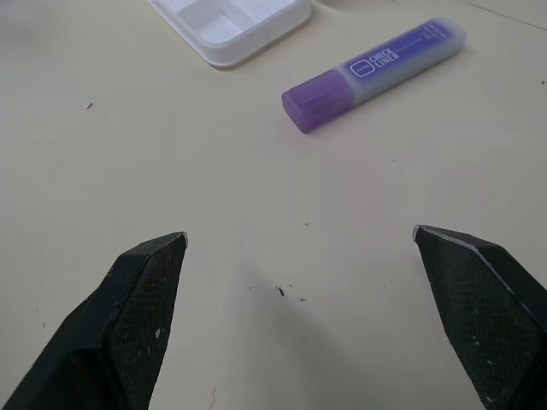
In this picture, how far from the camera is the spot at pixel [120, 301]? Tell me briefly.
The spot at pixel [120, 301] is at a depth of 6.2 cm.
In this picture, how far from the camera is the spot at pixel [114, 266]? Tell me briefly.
The spot at pixel [114, 266] is at a depth of 7.1 cm.
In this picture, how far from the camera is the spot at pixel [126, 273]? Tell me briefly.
The spot at pixel [126, 273] is at a depth of 6.8 cm.
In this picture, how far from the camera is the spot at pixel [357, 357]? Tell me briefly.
The spot at pixel [357, 357] is at a depth of 12.1 cm.
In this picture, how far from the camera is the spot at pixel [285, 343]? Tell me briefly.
The spot at pixel [285, 343] is at a depth of 13.3 cm.
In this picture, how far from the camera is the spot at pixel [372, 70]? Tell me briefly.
The spot at pixel [372, 70] is at a depth of 19.1 cm.
